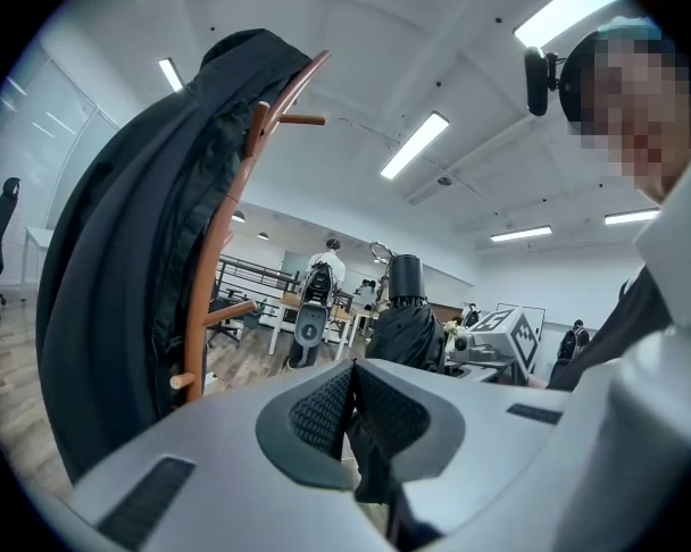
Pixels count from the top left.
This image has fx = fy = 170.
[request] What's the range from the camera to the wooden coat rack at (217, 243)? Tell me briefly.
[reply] Along the camera's viewing axis, the wooden coat rack at (217, 243) is 0.233 metres out.
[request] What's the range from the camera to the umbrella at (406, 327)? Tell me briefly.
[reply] Along the camera's viewing axis, the umbrella at (406, 327) is 0.151 metres out.
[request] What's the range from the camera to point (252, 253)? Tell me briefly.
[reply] Along the camera's viewing axis, point (252, 253) is 4.077 metres out.
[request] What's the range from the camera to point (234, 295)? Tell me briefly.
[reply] Along the camera's viewing axis, point (234, 295) is 2.375 metres out.
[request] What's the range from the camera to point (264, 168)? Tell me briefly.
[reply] Along the camera's viewing axis, point (264, 168) is 2.898 metres out.
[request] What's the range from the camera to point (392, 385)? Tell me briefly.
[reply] Along the camera's viewing axis, point (392, 385) is 0.068 metres out.
